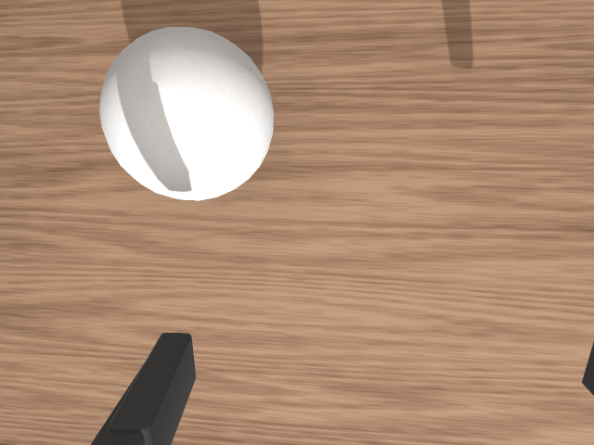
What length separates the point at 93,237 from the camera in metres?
0.169

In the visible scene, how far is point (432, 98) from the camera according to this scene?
0.152m

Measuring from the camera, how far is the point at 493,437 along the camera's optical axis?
146mm

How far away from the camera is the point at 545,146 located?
14.6 centimetres

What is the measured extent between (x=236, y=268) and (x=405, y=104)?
3.71 inches

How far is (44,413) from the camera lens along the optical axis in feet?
0.557

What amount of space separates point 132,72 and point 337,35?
0.283 ft

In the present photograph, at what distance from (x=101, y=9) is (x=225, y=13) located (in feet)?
0.187

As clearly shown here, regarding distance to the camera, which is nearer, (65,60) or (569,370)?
(569,370)

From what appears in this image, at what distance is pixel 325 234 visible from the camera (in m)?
0.156

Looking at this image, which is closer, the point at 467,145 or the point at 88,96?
the point at 467,145

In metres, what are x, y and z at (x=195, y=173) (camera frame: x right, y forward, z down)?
(-0.030, 0.117, -0.015)

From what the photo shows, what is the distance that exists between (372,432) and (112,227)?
13.6 cm

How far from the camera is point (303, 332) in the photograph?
15.6 cm

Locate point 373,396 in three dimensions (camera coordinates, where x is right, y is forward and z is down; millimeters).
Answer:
(30, 152, 68)

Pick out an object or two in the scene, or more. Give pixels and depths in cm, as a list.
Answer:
- ball (187, 113): 10.8 cm
- tray (336, 246): 15.5 cm

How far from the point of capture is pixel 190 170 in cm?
11.6

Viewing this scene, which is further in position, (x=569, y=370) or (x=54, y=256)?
(x=54, y=256)
